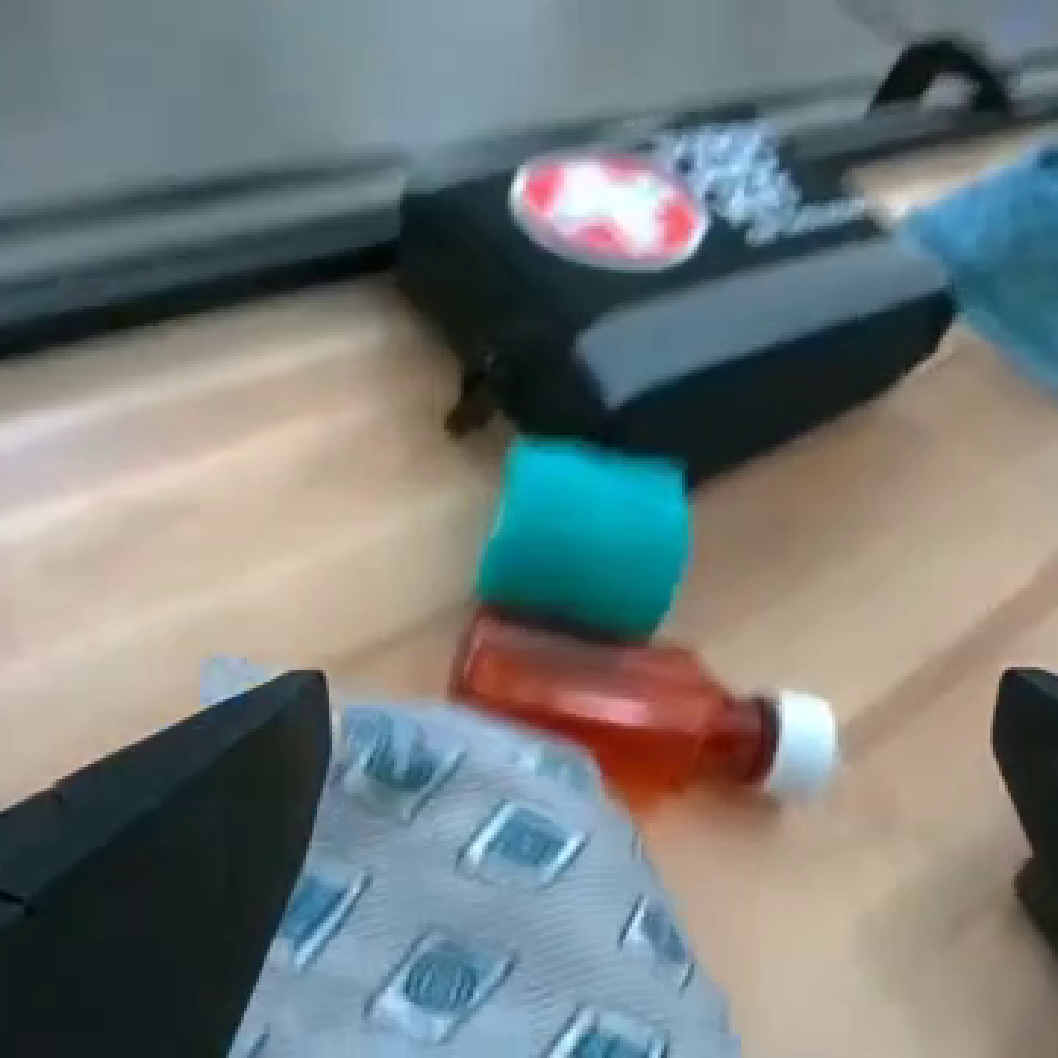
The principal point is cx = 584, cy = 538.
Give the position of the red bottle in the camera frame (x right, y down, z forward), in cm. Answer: (1.0, 4.4, 24.6)
